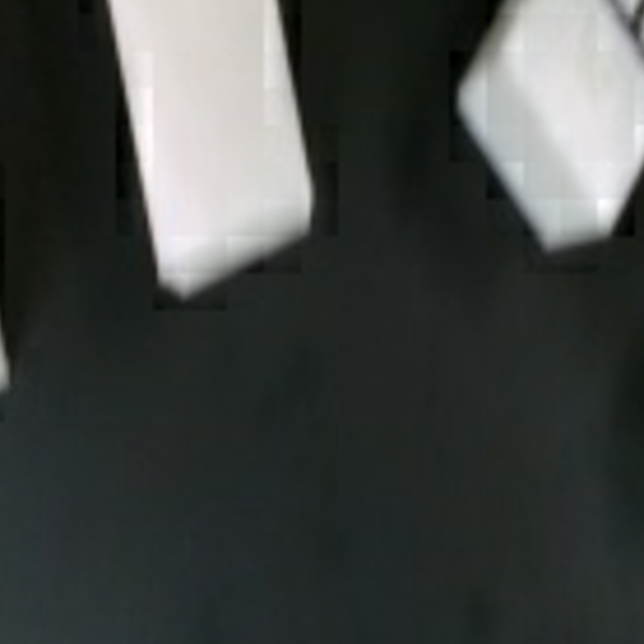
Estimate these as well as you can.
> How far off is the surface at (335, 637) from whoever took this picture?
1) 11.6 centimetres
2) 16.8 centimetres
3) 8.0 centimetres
2
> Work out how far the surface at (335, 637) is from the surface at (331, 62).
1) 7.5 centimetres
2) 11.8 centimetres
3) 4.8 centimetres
1
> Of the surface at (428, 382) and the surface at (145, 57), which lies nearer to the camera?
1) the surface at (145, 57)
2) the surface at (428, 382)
1
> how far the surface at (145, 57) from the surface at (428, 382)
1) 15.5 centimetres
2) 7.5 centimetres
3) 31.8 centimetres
2
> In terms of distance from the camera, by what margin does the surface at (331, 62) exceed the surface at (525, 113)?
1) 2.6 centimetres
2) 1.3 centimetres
1
